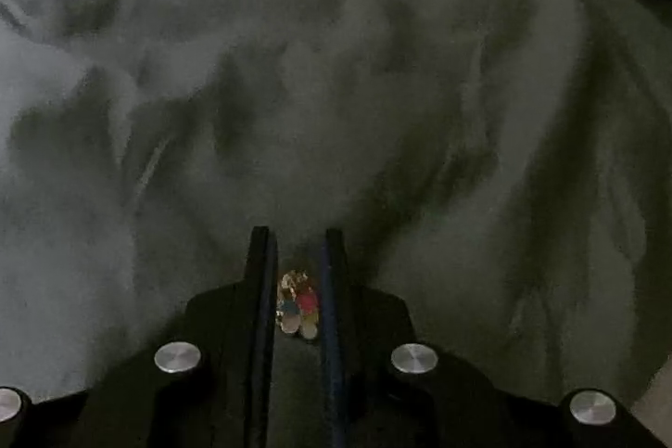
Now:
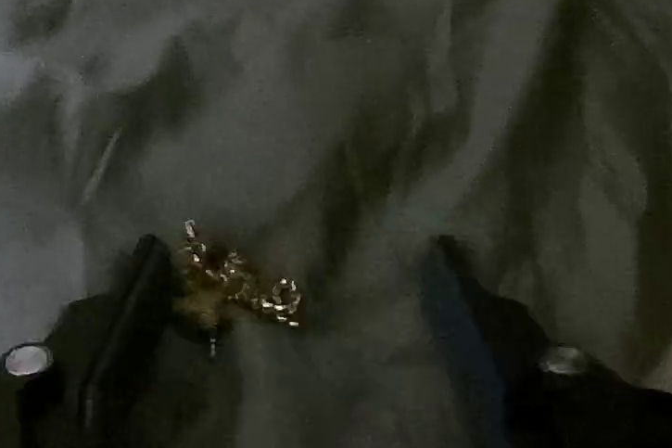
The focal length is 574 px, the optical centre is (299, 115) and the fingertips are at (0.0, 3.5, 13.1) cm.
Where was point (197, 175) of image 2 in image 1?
[244, 188]
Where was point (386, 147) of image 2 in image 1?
[423, 178]
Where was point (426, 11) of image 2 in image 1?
[460, 51]
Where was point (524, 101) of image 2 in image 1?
[545, 146]
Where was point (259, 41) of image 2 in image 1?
[306, 67]
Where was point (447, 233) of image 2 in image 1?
[472, 260]
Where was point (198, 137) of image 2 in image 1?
[246, 152]
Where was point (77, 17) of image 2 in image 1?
[126, 18]
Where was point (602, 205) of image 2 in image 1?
[607, 246]
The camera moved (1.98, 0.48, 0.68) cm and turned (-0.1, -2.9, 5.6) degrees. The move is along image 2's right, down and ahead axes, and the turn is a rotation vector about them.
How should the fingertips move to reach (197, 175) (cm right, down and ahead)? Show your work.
In image 1: (244, 188)
Lens distortion: small
Corrected for the turn = (244, 188) rotated by (0.1, 2.9, -5.6) degrees = (280, 190)
Shift in x = 280 - 197 = 83 px
Pixels from centre = 280 - 299 = -19 px
Depth = (focal length · move right - pixels from centre · move ahead) / shift = (574 · 1.98 - (-19) · 0.68) / 83 = (1136.52 - (-12.92)) / 83 = 1149.44 / 83 = 13.8 cm
Right of the camera = (x - centre x) · depth / focal length = (197 - 299) · 13.8 / 574 = -2.5 cm
Down from the camera = (y - centre y) · depth / focal length = (175 - 115) · 13.8 / 574 = 1.4 cm
From the fingertips = (right, down, depth) - fingertips = (-2.5, 1.4, 13.8) - (0.0, 3.5, 13.1) = (-2.5, -2.1, 0.7) cm
Is that point where the fingertips would close? maybe
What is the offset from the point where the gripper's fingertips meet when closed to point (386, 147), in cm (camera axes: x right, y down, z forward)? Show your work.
In image 1: (423, 178)
Lens distortion: small
Corrected for the turn = (423, 178) rotated by (0.1, 2.9, -5.6) degrees = (459, 164)
Shift in x = 459 - 386 = 73 px
Pixels from centre = 459 - 299 = 160 px
Depth = (focal length · move right - pixels from centre · move ahead) / shift = (574 · 1.98 - 160 · 0.68) / 73 = (1136.52 - 108.8) / 73 = 1027.72 / 73 = 14.1 cm
Right of the camera = (x - centre x) · depth / focal length = (386 - 299) · 14.1 / 574 = 2.1 cm
Down from the camera = (y - centre y) · depth / focal length = (147 - 115) · 14.1 / 574 = 0.8 cm
From the fingertips = (right, down, depth) - fingertips = (2.1, 0.8, 14.1) - (0.0, 3.5, 13.1) = (2.1, -2.7, 1.0) cm
Is that point where the fingertips would close? no
